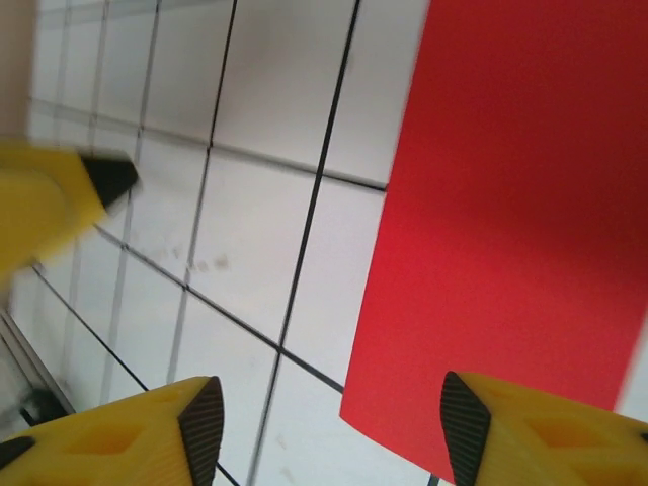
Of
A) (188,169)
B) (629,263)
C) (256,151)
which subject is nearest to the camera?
(629,263)

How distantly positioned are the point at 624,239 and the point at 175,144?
0.276 meters

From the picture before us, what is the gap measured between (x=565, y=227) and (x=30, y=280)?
1.989 ft

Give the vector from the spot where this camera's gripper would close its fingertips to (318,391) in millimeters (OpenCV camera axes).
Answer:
(-5, 41, 116)

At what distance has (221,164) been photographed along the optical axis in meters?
0.260

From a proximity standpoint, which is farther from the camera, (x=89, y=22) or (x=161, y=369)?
(x=89, y=22)

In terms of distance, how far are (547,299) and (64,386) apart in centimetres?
49.8

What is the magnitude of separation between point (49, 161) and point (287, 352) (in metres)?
0.146

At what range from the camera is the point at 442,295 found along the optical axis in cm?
16.6

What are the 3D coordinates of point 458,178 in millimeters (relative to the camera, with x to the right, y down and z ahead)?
(55, -28, 162)

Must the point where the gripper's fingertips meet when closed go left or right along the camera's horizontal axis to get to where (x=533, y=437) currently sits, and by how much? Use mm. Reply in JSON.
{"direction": "right", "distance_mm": 31}

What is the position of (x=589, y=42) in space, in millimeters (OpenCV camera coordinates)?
(89, -69, 133)

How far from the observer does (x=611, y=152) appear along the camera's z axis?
0.425 ft

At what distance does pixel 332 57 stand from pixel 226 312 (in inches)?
6.45

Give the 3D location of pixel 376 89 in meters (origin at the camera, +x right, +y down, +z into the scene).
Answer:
(0.024, -0.073, 0.185)

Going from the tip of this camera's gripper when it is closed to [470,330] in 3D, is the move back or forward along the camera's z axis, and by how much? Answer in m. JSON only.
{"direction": "forward", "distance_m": 0.066}

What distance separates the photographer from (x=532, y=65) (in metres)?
0.144

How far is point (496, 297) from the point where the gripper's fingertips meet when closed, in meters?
0.089

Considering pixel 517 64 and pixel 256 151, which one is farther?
pixel 256 151

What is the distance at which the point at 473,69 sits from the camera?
0.157 meters

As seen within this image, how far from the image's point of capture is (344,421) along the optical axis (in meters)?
0.198

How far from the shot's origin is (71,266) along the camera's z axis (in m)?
0.427

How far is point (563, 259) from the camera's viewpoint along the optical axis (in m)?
0.139

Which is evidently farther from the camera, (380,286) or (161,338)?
(161,338)

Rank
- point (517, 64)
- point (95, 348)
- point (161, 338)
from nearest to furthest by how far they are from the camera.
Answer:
point (517, 64) < point (161, 338) < point (95, 348)

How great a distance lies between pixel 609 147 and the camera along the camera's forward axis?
5.12 inches
